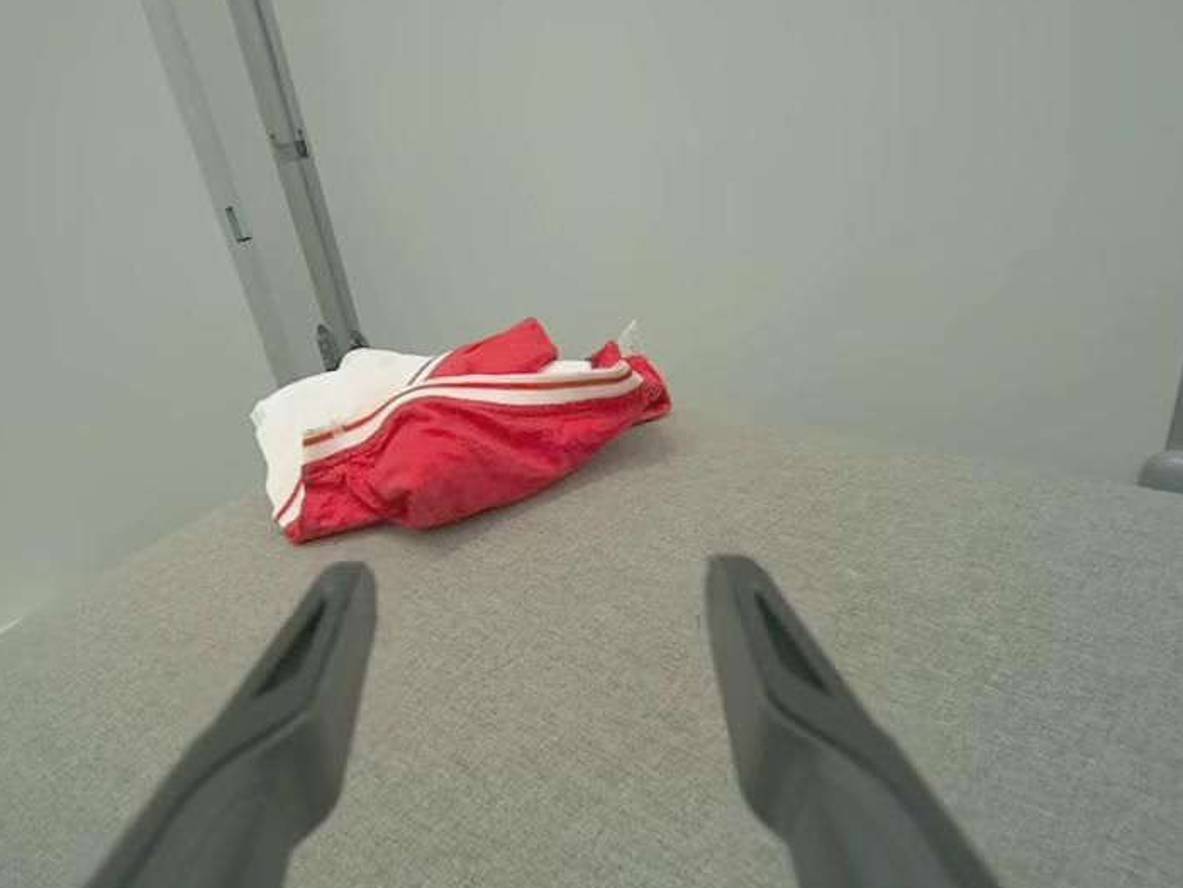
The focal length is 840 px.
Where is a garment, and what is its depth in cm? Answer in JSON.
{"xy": [409, 441], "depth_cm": 37.3}
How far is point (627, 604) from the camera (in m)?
0.31
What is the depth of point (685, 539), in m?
0.34
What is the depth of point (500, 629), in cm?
31.8
